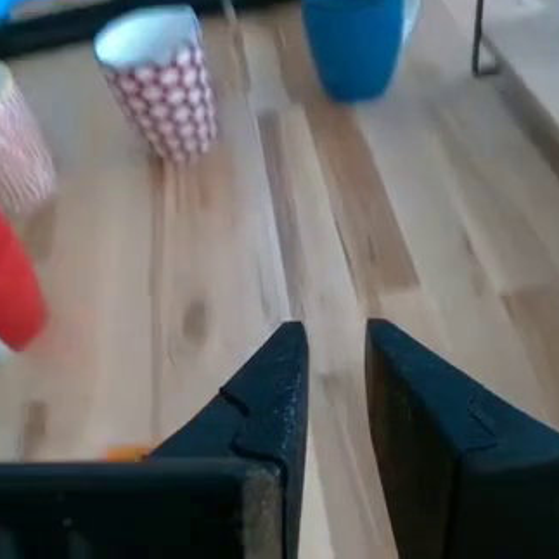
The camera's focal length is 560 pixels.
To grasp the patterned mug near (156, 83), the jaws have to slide left.
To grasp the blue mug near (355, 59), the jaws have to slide right.
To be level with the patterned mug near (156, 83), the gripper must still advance 348 millimeters.
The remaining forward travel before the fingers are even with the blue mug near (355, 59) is 397 millimeters.
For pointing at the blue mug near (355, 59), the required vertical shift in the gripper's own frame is up.
